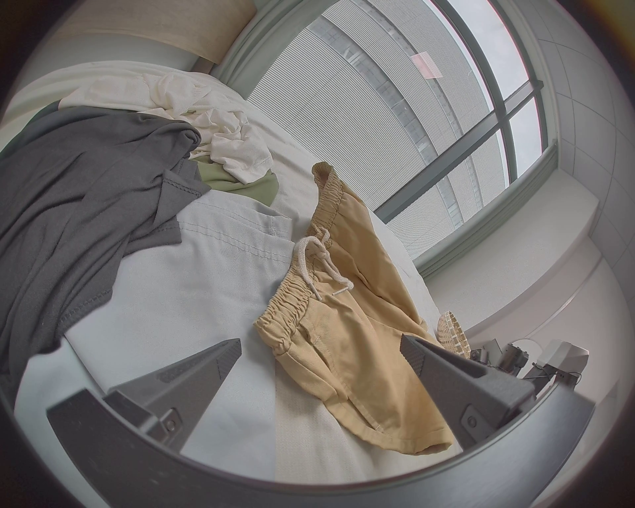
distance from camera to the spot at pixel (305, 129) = 98 centimeters.
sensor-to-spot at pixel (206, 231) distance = 12 centimeters.
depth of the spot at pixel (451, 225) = 153 centimeters.
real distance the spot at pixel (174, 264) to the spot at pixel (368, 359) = 19 centimeters.
